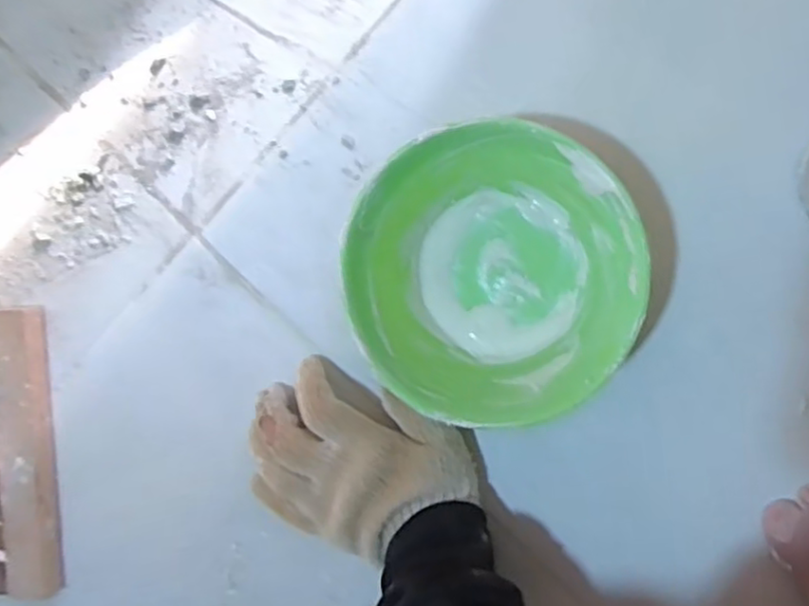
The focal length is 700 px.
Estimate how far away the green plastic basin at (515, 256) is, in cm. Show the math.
Opposite edges: (340, 273), (652, 273)
Real size ~ 18.7 cm
Apparent size = 652 - 340 = 312 px
Distance from the camera = focal length * real size / apparent size = 700 * 18.7 / 312 = 42.0 cm
